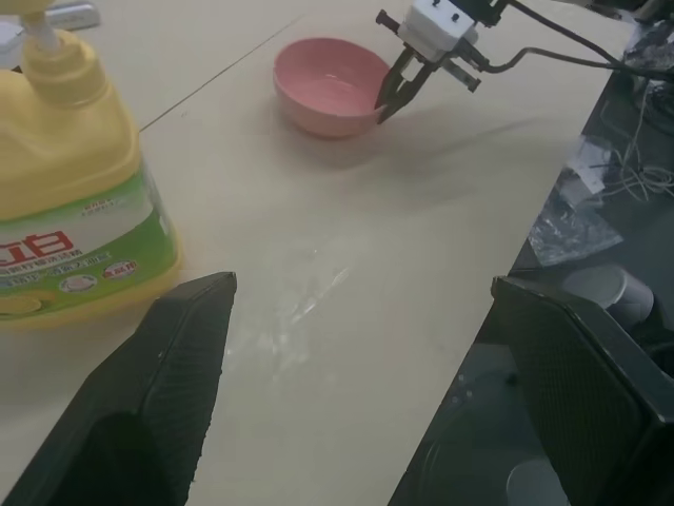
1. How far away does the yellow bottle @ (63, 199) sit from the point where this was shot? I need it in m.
0.221 m
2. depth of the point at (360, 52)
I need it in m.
0.458 m
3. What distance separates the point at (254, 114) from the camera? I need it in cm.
45.0 cm
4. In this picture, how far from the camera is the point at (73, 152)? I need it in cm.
20.5 cm
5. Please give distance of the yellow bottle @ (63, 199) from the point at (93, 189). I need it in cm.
1.7 cm
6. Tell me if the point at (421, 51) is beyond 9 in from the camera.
yes
